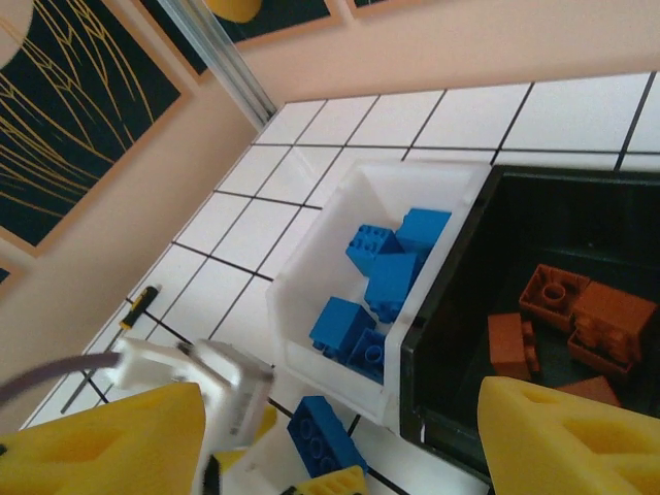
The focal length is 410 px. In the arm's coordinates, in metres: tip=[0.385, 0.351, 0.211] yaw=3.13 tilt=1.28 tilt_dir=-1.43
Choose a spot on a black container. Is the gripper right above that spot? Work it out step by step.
Black container: pixel (454, 309)
Spot straight below the gripper: below the image
Offset right in the image ≈ 0.013 m
Offset up in the image ≈ 0.107 m
Image right, in the arm's axes = (cos(yaw), sin(yaw)) = (cos(3.13), sin(3.13)) = (-1.000, 0.012)
Image up, in the arm's axes = (-sin(yaw), cos(yaw)) = (-0.012, -1.000)
Move = offset right × image right + offset up × image up = 0.013 × (-1.000, 0.012) + 0.107 × (-0.012, -1.000) = (-0.014, -0.107) m
Goal = tip + move = (0.385, 0.351) + (-0.014, -0.107) = (0.371, 0.244) m
Distance to move = √((-0.014)² + (-0.107)²) = 0.108 m
Lined up (within 0.02 m)? 0.108 ≥ 0.02, so no
